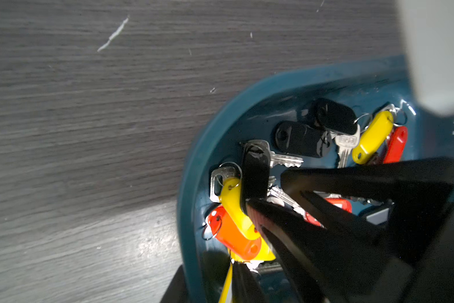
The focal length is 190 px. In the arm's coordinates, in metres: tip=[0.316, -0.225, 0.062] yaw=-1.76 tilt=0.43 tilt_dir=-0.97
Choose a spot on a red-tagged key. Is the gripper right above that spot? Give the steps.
Red-tagged key: at (397, 142)
Where the gripper would land: (188, 233)
Error right in the image ≈ 0.173 m
Error up in the image ≈ 0.060 m
Image right, in the arm's axes = (cos(yaw), sin(yaw)) = (cos(-1.76), sin(-1.76)) = (-0.188, -0.982)
Image up, in the arm's axes = (-sin(yaw), cos(yaw)) = (0.982, -0.188)
Move = error right × image right + error up × image up = 0.173 × (-0.188, -0.982) + 0.060 × (0.982, -0.188) = (0.026, -0.181) m
Goal = tip + move = (0.316, -0.225) + (0.026, -0.181) = (0.342, -0.406) m
Length of the move = √(0.026² + (-0.181)²) = 0.183 m
Lined up (within 0.02 m)? 0.183 ≥ 0.02, so no
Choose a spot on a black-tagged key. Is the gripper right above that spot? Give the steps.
Black-tagged key: at (298, 139)
Where the gripper would land: (188, 233)
Error right in the image ≈ 0.072 m
Error up in the image ≈ 0.062 m
Image right, in the arm's axes = (cos(yaw), sin(yaw)) = (cos(-1.76), sin(-1.76)) = (-0.188, -0.982)
Image up, in the arm's axes = (-sin(yaw), cos(yaw)) = (0.982, -0.188)
Move = error right × image right + error up × image up = 0.072 × (-0.188, -0.982) + 0.062 × (0.982, -0.188) = (0.047, -0.082) m
Goal = tip + move = (0.316, -0.225) + (0.047, -0.082) = (0.363, -0.307) m
Length of the move = √(0.047² + (-0.082)²) = 0.095 m
Lined up (within 0.02 m)? 0.095 ≥ 0.02, so no
